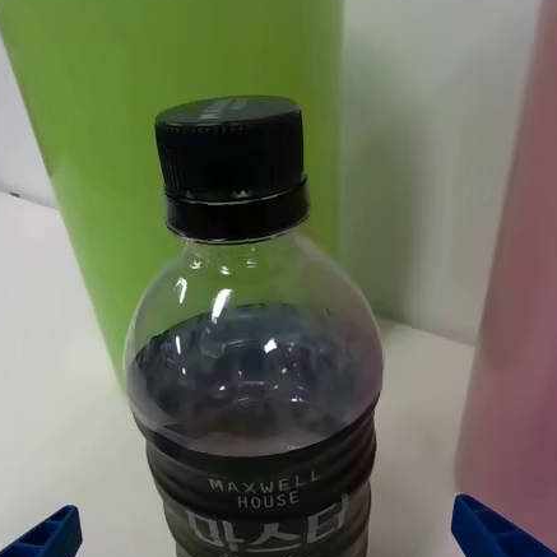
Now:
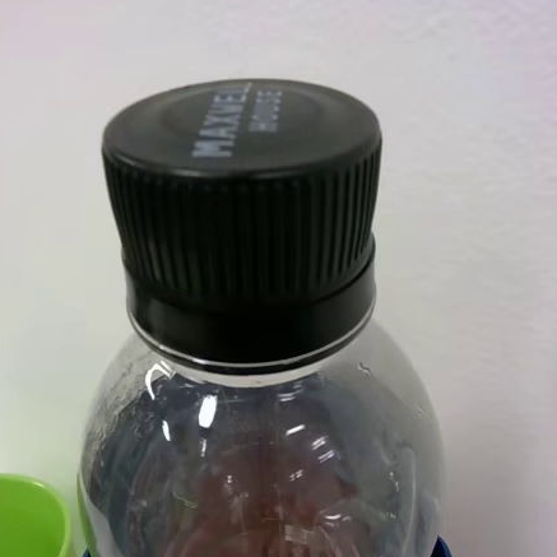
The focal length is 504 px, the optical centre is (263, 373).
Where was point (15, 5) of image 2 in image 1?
out of view
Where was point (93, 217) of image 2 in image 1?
out of view
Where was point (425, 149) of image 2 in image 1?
out of view
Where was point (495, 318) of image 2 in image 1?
out of view
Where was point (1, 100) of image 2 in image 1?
out of view
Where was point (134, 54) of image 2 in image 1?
out of view
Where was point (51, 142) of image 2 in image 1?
out of view
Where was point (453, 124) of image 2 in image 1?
out of view
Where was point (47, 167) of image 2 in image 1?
out of view
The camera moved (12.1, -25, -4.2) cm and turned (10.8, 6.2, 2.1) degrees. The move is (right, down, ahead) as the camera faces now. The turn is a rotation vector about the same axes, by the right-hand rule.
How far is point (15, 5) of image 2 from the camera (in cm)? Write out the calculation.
In image 1: out of view, so can't triangulate
Estimated depth ~ 21.8 cm
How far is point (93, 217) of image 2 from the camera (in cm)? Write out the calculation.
In image 1: out of view, so can't triangulate
Estimated depth ~ 24.8 cm
